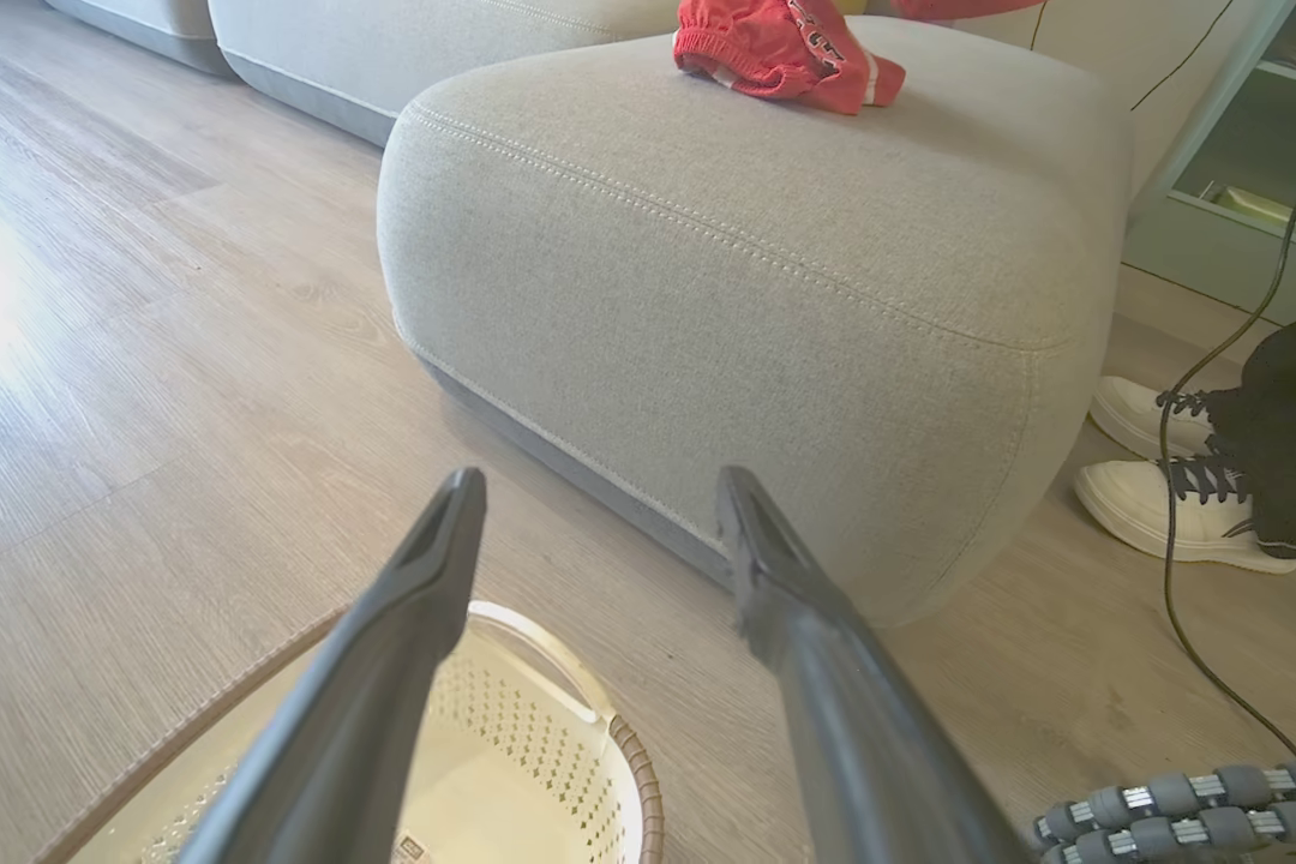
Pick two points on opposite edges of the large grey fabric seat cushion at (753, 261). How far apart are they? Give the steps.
Physical size ≈ 52.4 cm
Endpoints: (398, 127), (1091, 389)
Size in pixels = √((1091 − 398)² + (389 − 127)²) = 741 px
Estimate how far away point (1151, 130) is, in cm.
125.2
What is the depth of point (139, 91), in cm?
133.4
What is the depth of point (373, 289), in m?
0.86
